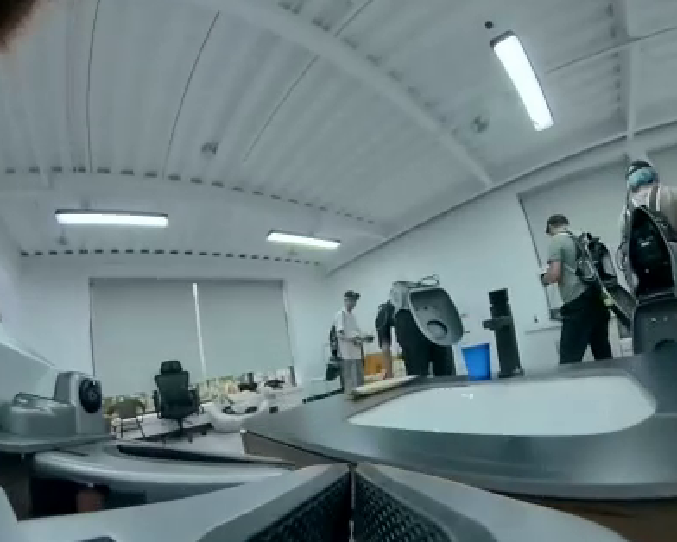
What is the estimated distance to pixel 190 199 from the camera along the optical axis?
8.765 ft

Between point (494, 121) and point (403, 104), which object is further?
point (494, 121)

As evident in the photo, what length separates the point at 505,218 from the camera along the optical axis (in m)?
3.30

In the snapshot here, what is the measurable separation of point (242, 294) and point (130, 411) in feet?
9.03

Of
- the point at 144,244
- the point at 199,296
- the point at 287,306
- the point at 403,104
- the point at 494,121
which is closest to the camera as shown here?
the point at 403,104

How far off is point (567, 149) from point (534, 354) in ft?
8.32

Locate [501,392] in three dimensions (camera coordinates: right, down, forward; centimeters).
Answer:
(27.9, 19.5, 35.9)

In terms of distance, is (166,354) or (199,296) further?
(199,296)

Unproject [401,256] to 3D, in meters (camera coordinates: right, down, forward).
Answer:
(1.077, -0.272, 4.469)

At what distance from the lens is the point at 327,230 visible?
439.5 centimetres

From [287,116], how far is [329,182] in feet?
3.58

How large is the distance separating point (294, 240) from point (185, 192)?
1.52m

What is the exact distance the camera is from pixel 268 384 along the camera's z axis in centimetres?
438.4

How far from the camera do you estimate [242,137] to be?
7.632ft

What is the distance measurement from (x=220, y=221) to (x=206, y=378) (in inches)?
100.42

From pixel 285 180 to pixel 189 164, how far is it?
41.38 inches

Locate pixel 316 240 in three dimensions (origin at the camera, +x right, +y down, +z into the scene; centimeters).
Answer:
(-31.3, -44.3, 385.9)

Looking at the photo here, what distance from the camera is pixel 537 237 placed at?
9.864 feet

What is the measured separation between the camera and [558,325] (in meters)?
2.18

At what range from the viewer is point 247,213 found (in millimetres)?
3571

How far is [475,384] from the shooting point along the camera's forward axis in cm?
46.6

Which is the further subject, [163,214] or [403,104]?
[163,214]

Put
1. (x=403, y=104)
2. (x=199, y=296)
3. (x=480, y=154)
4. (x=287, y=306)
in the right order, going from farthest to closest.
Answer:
(x=287, y=306) > (x=199, y=296) > (x=480, y=154) > (x=403, y=104)
